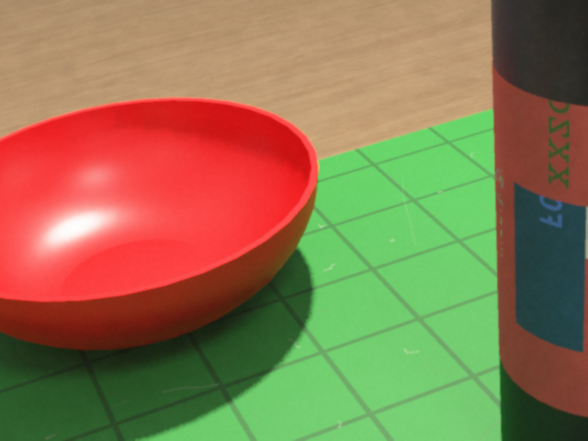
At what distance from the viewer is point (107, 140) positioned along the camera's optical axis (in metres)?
0.591

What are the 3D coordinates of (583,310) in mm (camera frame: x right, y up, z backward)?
(88, -27, -352)

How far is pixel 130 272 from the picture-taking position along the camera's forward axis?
0.546 meters

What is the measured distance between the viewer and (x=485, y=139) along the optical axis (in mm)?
630

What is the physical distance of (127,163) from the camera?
59.2 centimetres

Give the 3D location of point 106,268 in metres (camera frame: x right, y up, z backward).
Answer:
(-0.089, -0.023, -0.551)

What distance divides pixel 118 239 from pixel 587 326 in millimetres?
281

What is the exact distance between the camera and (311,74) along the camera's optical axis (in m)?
2.657

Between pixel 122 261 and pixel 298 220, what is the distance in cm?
11.5

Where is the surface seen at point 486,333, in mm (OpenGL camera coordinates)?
(80, -47, -482)

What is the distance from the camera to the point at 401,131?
2361mm

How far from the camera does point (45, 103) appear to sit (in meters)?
2.684

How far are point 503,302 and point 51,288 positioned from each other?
0.240 m

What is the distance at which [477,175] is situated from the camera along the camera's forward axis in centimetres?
59.7

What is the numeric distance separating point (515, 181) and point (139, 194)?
27.9 cm

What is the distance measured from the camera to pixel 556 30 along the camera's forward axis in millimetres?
312

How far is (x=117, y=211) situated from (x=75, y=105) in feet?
6.983
